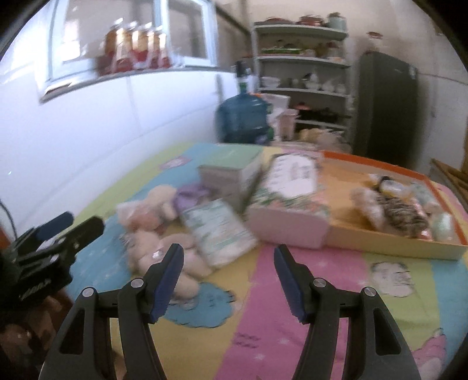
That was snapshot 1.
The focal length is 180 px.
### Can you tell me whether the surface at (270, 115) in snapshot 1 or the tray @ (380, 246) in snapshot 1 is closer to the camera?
the tray @ (380, 246) in snapshot 1

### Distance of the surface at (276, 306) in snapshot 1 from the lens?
Depth: 14.0 cm.

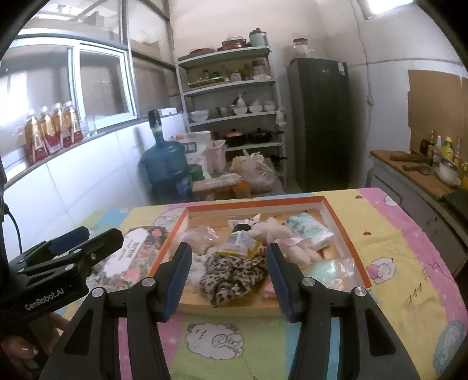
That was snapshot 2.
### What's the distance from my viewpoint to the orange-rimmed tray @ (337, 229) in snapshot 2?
About 26.3 cm from the camera.

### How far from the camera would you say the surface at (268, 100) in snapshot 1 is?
About 110.4 cm from the camera.

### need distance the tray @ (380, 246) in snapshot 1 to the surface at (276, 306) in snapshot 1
Close to 13.8 cm.

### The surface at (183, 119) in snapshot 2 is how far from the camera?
Close to 171.2 cm.

